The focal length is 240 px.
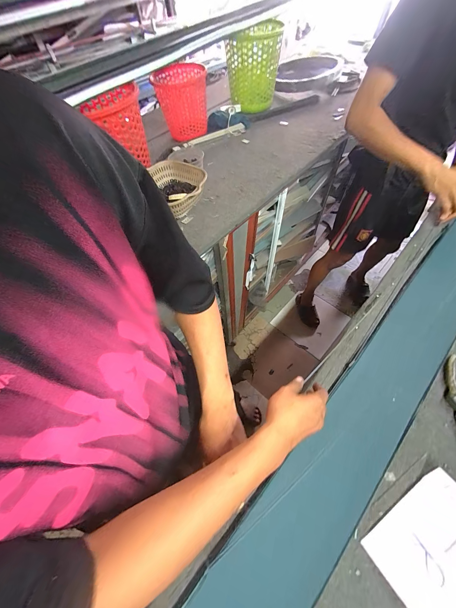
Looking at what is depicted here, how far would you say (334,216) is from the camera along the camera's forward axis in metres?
1.872

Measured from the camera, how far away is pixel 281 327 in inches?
65.27

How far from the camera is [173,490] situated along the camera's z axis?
0.932 feet

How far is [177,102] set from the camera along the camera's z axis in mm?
805

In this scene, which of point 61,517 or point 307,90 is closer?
point 61,517

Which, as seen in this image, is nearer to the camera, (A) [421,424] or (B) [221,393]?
(B) [221,393]

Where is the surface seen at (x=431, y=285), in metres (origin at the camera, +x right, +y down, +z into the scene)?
(0.568, -0.053, 0.660)

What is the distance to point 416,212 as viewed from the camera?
3.225ft

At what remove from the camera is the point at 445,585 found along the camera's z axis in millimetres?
353

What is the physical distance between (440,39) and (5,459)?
1138mm

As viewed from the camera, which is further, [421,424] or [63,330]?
[421,424]

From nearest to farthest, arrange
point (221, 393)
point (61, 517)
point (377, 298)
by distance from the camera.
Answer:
point (61, 517), point (221, 393), point (377, 298)

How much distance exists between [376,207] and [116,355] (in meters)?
1.249

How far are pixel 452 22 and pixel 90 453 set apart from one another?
1108 millimetres

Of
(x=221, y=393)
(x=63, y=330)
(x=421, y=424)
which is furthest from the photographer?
(x=421, y=424)

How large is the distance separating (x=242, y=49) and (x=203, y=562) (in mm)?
1410

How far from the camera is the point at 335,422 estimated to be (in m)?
0.501

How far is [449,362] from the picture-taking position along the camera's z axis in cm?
53.2

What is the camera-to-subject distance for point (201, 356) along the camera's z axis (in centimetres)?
40.6

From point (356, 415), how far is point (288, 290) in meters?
1.341

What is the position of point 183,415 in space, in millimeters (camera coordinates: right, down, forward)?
(-75, 187, 397)

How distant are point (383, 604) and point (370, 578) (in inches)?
1.09

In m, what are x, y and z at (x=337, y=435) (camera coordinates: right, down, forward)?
(0.224, 0.269, 0.485)
